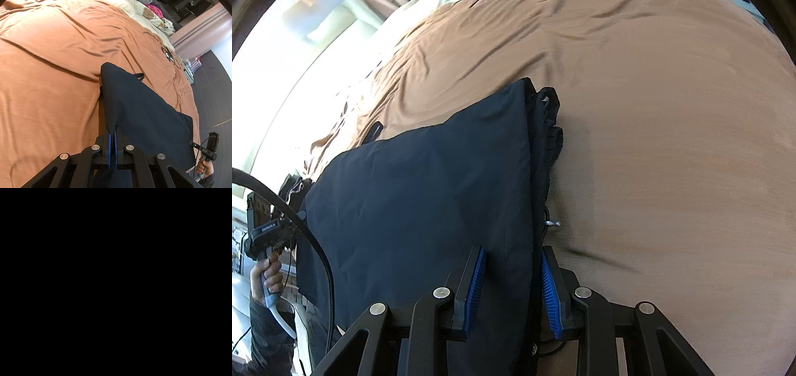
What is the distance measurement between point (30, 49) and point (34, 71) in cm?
6.8

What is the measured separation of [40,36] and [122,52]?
0.907 ft

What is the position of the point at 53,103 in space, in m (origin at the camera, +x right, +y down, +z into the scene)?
(-0.107, 0.015, 0.152)

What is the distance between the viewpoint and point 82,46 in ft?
0.821

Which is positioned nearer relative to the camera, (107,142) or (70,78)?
(107,142)

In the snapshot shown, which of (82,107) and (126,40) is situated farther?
(126,40)

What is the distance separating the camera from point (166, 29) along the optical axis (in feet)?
3.890

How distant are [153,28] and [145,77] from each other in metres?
1.045

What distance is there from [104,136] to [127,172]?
0.248 ft

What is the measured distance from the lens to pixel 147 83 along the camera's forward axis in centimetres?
34.3

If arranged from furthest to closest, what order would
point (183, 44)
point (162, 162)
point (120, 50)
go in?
point (183, 44), point (120, 50), point (162, 162)

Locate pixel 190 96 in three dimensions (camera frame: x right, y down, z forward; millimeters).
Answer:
(565, 10, 612)

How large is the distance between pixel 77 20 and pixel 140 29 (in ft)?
1.471

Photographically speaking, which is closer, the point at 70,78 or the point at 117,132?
the point at 117,132

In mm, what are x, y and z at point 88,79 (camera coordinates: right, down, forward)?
(-59, -32, 214)

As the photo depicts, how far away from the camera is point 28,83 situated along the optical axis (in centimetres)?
13.1

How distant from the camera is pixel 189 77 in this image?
1.354 m

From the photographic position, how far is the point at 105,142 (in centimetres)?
8.4

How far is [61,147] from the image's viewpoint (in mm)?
127

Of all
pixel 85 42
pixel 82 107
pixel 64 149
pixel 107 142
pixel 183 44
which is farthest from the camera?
pixel 183 44

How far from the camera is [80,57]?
0.748 feet

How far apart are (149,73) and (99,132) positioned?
301 millimetres

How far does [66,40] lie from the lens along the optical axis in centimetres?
22.8
